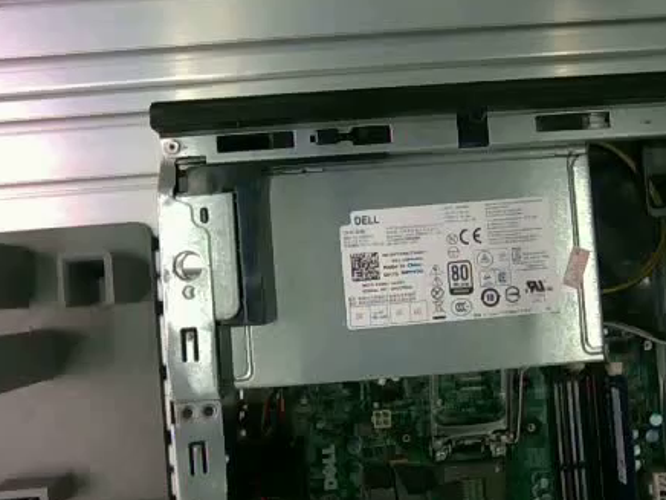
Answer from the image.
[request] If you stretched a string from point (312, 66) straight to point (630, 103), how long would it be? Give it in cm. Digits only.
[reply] 22.3
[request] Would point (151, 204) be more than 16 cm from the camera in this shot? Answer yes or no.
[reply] yes
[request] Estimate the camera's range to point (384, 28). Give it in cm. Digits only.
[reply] 39.0
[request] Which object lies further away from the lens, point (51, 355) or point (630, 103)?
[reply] point (51, 355)
